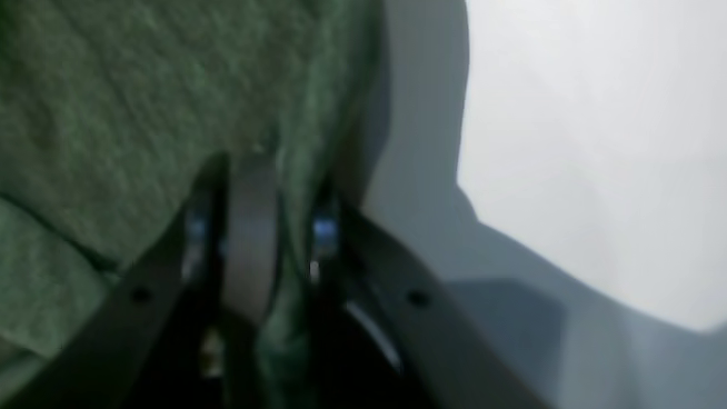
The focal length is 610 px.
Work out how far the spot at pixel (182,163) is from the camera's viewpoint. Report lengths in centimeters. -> 13 cm.
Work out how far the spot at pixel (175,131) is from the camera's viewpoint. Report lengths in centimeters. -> 13 cm.
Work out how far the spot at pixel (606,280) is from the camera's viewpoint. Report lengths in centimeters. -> 10 cm.
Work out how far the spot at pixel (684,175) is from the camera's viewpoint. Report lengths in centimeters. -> 9 cm.
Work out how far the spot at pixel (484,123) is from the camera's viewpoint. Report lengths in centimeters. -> 11 cm.
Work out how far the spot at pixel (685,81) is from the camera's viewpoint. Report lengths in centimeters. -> 9 cm.
